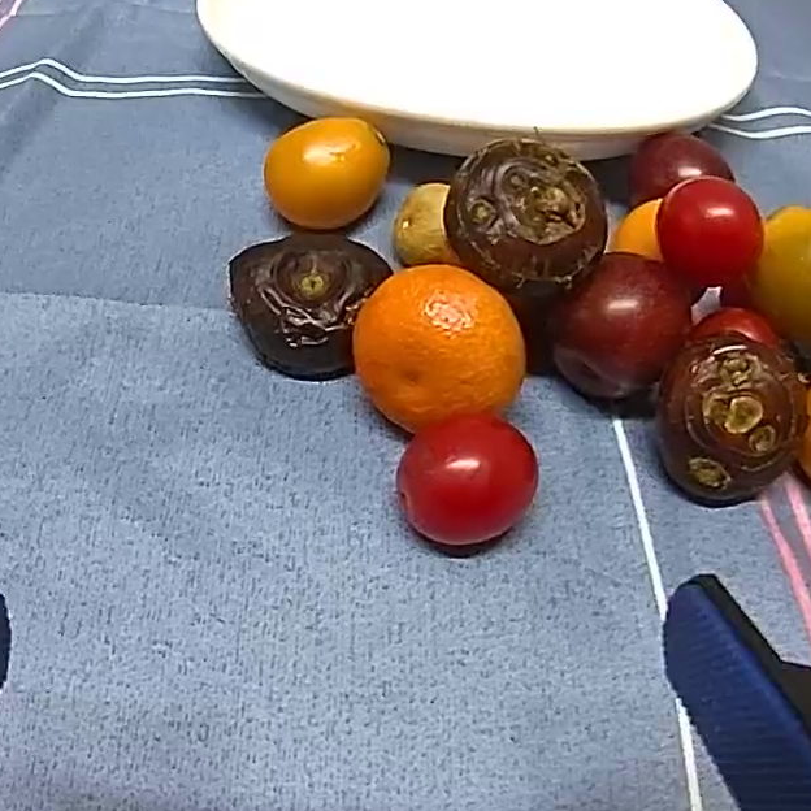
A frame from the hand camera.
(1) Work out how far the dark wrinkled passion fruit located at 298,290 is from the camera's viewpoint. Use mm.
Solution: 220
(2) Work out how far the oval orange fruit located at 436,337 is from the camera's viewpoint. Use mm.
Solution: 186
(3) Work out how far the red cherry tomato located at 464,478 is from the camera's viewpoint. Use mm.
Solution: 172
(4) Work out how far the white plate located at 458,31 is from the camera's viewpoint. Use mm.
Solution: 364
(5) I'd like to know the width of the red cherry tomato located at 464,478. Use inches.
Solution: 1.3
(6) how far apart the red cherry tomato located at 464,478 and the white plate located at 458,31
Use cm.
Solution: 27.0
